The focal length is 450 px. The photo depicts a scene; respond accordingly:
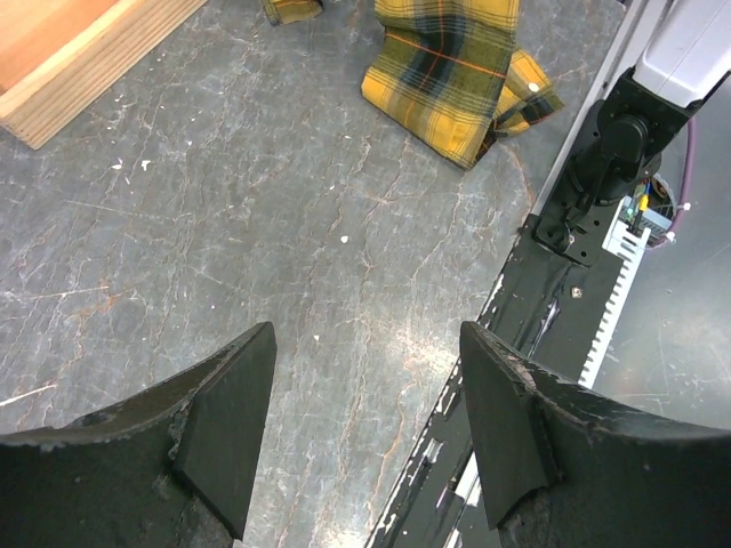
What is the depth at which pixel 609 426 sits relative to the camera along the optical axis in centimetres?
6.5

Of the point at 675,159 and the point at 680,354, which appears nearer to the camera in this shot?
the point at 680,354

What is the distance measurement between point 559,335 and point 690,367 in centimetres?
14.4

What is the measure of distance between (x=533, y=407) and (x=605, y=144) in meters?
0.382

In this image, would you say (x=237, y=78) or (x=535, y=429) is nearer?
(x=535, y=429)

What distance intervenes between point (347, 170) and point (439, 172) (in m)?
0.095

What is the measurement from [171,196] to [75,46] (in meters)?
0.149

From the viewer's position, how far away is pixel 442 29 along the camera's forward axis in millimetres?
413

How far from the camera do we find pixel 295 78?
0.468 metres

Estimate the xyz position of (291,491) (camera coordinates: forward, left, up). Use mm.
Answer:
(370, 67, -182)

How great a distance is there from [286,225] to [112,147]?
181mm

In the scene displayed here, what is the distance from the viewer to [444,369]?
1.357 feet

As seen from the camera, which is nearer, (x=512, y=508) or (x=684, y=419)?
(x=512, y=508)

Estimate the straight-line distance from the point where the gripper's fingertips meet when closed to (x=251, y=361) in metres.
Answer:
0.043

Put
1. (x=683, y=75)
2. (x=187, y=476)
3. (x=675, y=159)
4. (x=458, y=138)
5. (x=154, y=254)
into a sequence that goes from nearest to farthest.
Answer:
(x=187, y=476), (x=683, y=75), (x=154, y=254), (x=458, y=138), (x=675, y=159)

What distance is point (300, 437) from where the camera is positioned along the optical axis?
1.251ft

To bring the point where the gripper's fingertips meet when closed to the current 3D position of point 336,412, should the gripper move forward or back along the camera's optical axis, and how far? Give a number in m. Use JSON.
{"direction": "forward", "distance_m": 0.242}

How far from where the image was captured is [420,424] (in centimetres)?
39.8

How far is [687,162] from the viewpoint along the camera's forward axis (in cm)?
50.0

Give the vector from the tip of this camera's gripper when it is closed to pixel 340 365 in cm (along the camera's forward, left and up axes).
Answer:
(25.2, 2.6, -6.4)

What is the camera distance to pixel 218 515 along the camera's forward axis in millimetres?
93

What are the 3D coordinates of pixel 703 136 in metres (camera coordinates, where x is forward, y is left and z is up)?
(0.524, -0.393, 0.163)

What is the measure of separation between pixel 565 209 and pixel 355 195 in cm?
21.9

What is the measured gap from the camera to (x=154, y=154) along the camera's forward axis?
425 mm

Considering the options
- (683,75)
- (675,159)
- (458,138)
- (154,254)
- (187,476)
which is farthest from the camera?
(675,159)

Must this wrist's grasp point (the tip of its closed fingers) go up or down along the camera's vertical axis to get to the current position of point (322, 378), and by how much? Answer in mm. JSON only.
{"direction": "down", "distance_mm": 74}

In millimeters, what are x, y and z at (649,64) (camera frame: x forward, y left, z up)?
(334, -210, 159)
